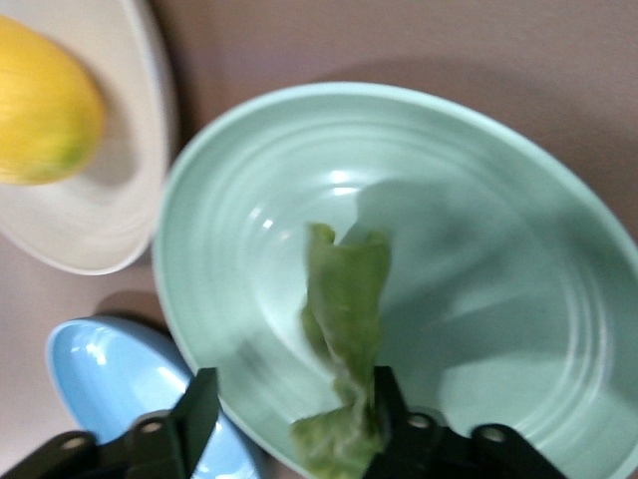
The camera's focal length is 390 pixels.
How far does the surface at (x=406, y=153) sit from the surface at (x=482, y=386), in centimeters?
10.0

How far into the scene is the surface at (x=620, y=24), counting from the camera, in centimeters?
9.8

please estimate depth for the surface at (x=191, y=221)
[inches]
6.8

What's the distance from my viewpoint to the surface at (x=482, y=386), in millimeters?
155

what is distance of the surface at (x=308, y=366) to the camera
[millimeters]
199

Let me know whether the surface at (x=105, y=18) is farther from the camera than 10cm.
Yes.

